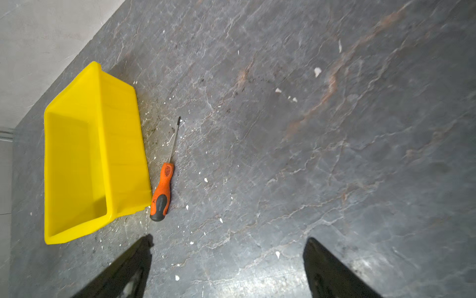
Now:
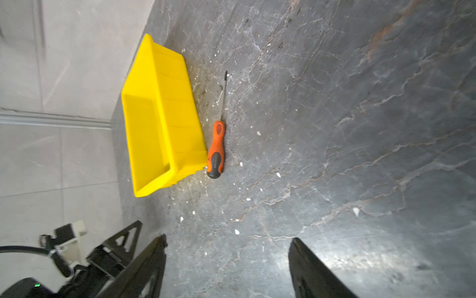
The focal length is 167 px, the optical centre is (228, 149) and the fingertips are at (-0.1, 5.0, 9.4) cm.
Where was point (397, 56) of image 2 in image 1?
[301, 143]
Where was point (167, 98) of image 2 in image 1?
[112, 133]
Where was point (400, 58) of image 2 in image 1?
[303, 144]
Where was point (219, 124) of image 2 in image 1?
[167, 166]
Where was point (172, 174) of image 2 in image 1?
[108, 218]
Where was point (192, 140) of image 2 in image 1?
[136, 179]
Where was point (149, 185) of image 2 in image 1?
[71, 230]
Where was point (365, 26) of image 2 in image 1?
[284, 117]
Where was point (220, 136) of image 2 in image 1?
[168, 178]
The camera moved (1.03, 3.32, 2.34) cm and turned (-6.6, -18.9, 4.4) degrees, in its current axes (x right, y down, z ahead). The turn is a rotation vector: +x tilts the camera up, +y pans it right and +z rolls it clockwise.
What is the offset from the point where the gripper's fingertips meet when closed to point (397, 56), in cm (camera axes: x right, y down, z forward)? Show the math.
Same point in image 1: (301, 143)
Lens distortion: small, but non-square pixels can throw off triangulation
Depth ~ 13.3 cm
Right of the camera ~ 13.5 cm
Down from the camera ~ -6.9 cm
Offset = (right, down, depth) - fingertips = (13.5, -6.9, 13.3) - (-0.1, 5.0, 9.4) = (13.6, -11.9, 3.9) cm
Would the fingertips close on that exact spot? no
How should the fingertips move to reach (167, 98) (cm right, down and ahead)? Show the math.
Same point in image 1: (112, 133)
Lens distortion: small, but non-square pixels can throw off triangulation
Depth ~ 27.5 cm
Right of the camera ~ -9.9 cm
Down from the camera ~ -7.7 cm
Offset = (right, down, depth) - fingertips = (-9.9, -7.7, 27.5) - (-0.1, 5.0, 9.4) = (-9.8, -12.7, 18.1) cm
Would the fingertips close on that exact spot? no
